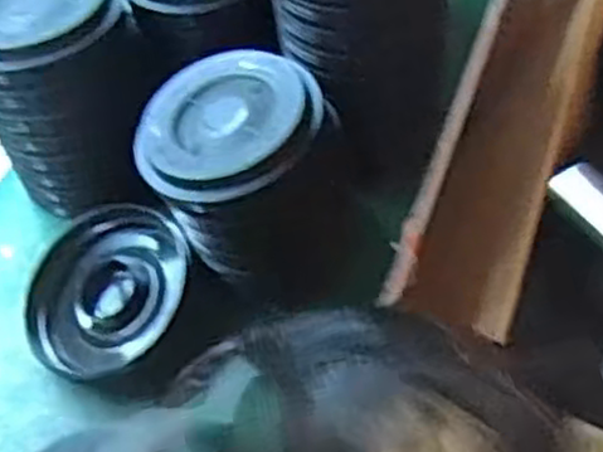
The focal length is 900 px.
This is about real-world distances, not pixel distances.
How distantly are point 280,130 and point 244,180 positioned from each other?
3.8 cm

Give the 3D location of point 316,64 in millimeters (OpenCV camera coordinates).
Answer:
(11, -113, 624)

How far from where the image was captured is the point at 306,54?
0.62 meters

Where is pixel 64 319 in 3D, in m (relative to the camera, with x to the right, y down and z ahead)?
(-0.165, 0.064, 0.654)

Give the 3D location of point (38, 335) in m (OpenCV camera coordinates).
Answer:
(-0.182, 0.074, 0.650)

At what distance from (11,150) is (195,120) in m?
0.18

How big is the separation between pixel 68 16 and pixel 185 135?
5.05 inches

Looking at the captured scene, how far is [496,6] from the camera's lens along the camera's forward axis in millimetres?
817

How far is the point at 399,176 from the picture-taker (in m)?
0.69

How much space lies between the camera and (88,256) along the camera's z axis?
66.0 cm

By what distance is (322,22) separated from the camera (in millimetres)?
607

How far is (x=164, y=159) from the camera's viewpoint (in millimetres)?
574

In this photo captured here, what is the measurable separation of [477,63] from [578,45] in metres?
0.12

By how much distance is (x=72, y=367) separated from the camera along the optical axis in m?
0.64

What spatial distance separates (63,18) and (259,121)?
166mm

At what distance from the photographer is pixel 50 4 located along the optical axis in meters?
0.63

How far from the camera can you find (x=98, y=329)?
2.114 ft
